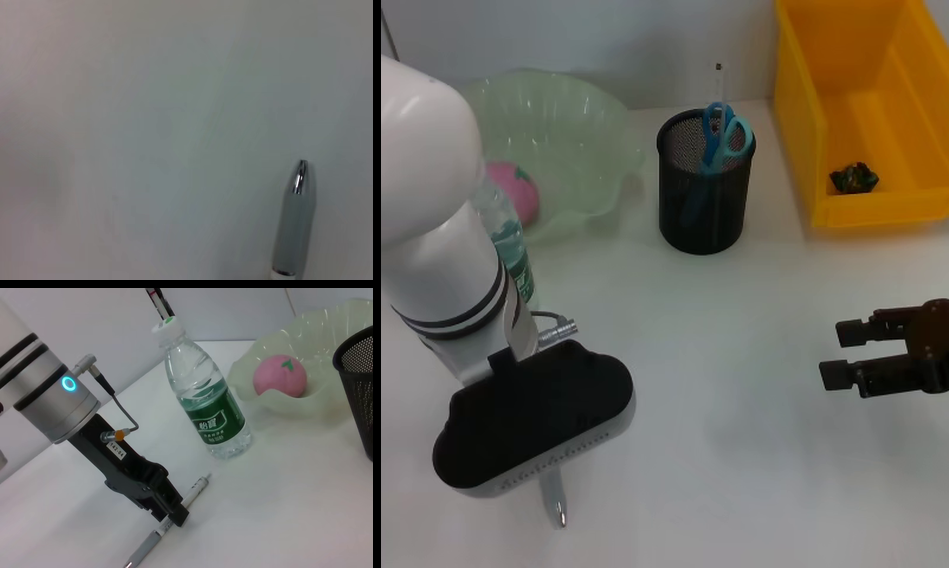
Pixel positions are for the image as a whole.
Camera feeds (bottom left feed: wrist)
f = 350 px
Q: Next: overall length of the bottle at <207, 407>.
1. 0.183 meters 2. 0.363 meters
A: 1.
Q: Set the gripper width for the bottle at <207, 407>: how wide is it?
1. 0.059 meters 2. 0.111 meters
A: 1.
Q: How far away does the silver-grey pen at <195, 489> sit from the point where this was shot?
1. 0.420 meters 2. 3.909 meters 3. 0.884 meters 4. 1.859 meters
A: 1.
Q: Quick one: depth of the bottle at <207, 407>?
1. 0.404 meters 2. 0.589 meters
A: 1.
